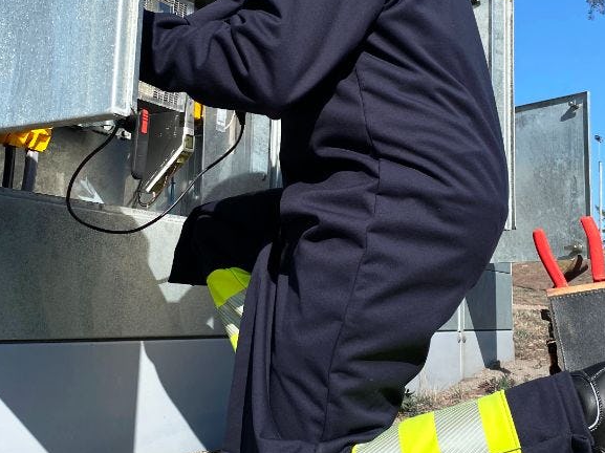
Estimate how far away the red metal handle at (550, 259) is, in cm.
300.0
